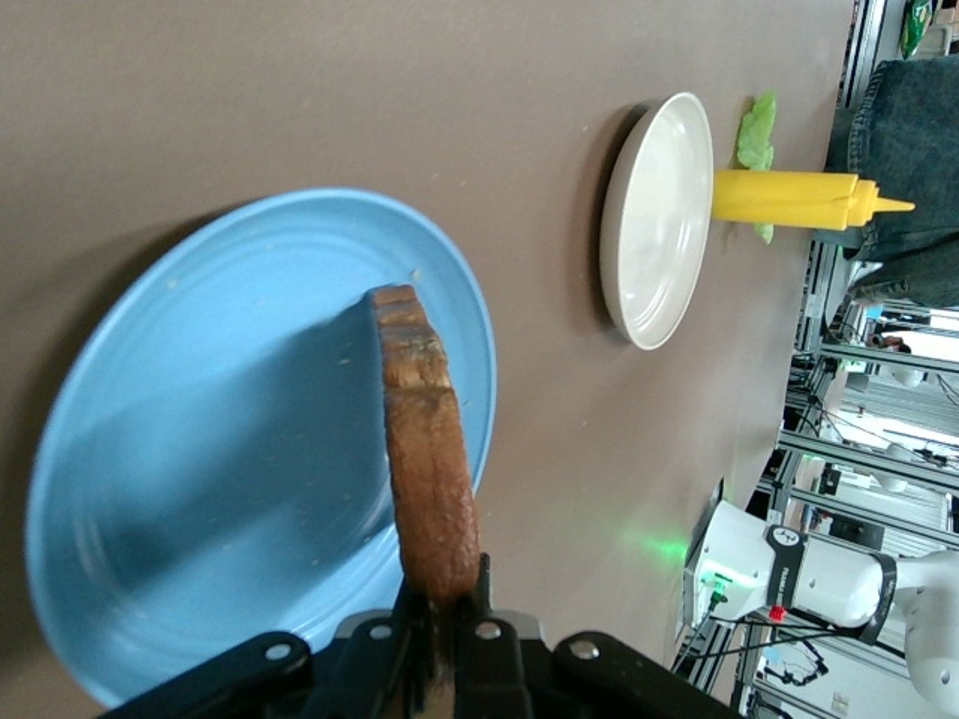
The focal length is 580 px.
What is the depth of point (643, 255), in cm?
49.1
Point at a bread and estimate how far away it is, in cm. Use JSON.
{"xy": [435, 505], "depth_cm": 13.0}
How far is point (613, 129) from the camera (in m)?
0.416
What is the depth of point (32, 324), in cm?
15.8
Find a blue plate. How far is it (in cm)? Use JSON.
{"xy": [212, 508], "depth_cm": 20.6}
